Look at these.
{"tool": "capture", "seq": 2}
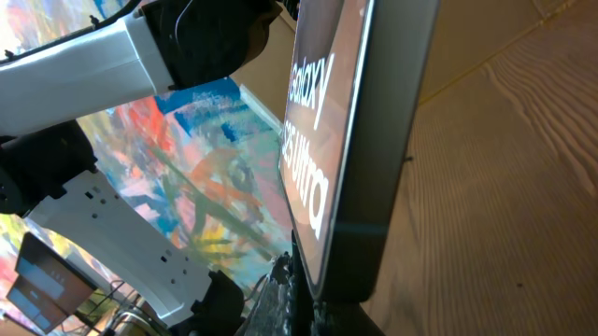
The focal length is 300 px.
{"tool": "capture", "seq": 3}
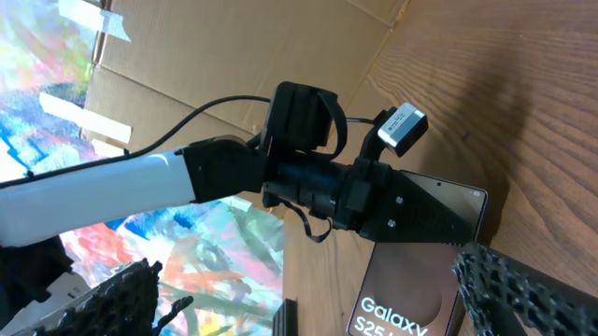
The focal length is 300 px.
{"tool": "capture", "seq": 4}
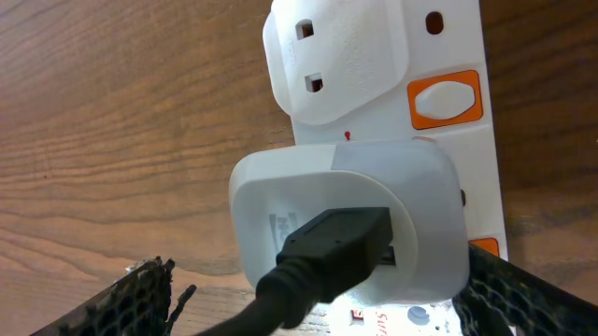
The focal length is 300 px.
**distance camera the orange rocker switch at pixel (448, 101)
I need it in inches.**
3.7

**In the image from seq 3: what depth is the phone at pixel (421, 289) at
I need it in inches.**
10.1

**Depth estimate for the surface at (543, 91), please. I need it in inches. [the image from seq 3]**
10.5

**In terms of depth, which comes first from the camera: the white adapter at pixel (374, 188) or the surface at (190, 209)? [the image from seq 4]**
white adapter at pixel (374, 188)

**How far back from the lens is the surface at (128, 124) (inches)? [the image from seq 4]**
7.5

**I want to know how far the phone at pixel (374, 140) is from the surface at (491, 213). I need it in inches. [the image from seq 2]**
15.6

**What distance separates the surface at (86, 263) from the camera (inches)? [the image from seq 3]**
41.1

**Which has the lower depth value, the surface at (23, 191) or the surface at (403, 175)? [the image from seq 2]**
surface at (23, 191)

